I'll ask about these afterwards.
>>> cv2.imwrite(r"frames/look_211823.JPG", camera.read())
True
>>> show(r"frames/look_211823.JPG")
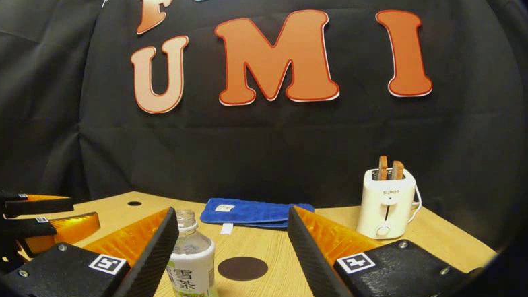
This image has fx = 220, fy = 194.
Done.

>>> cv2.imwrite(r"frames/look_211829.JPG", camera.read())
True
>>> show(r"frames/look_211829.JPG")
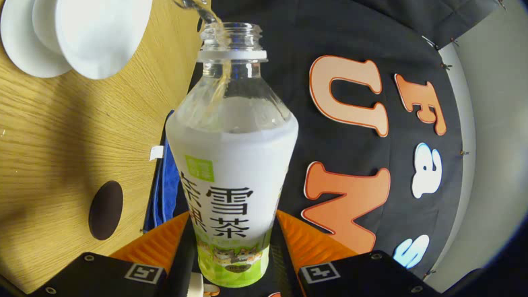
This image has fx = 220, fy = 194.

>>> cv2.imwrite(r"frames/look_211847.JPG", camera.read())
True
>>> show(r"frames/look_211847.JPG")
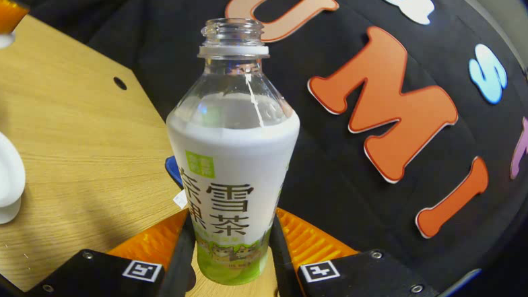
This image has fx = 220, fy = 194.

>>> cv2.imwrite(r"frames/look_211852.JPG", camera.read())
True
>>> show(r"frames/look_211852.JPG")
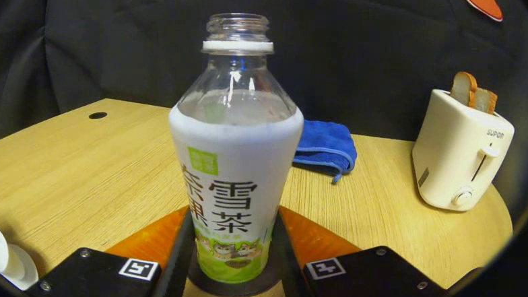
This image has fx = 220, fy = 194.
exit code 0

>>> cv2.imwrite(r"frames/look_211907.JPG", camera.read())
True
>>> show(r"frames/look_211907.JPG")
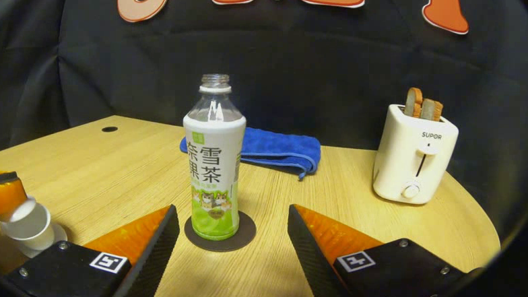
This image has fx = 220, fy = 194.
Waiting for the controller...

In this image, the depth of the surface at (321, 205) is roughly 33 cm.
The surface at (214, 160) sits 19 cm from the camera.
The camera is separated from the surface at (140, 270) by 7 cm.
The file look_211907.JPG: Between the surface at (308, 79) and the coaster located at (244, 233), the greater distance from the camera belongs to the surface at (308, 79).
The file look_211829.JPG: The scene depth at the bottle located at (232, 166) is 8 cm.
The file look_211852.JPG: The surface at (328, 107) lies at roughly 40 cm from the camera.
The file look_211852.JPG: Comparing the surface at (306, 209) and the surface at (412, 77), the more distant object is the surface at (412, 77).
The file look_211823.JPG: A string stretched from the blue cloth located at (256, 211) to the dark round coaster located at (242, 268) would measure 25 cm.
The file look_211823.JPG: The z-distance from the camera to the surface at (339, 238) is 11 cm.
